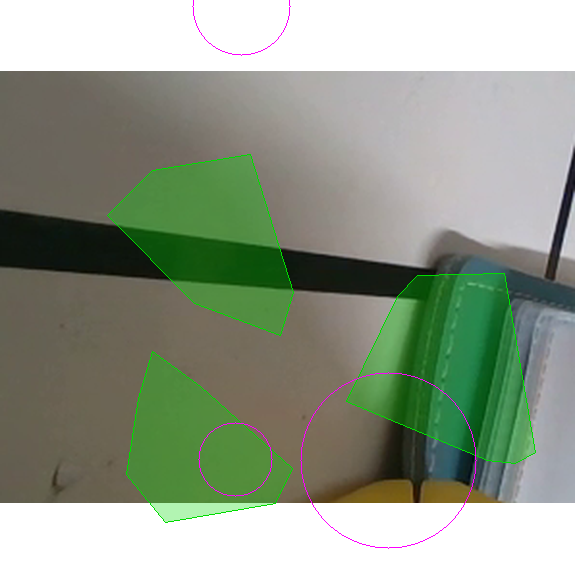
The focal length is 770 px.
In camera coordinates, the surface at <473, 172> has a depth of 9.7 centimetres.
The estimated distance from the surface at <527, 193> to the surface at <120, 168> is 6.7 centimetres.
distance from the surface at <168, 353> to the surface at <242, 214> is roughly 1.4 centimetres
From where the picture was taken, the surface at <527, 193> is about 10.8 centimetres away.
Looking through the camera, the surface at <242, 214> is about 7.1 centimetres away.
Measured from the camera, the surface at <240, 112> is 6.8 centimetres away.
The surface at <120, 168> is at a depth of 6.1 centimetres.
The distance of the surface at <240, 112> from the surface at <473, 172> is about 4.0 centimetres.
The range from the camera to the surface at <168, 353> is 6.9 centimetres.
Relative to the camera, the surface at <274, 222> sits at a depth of 7.4 centimetres.
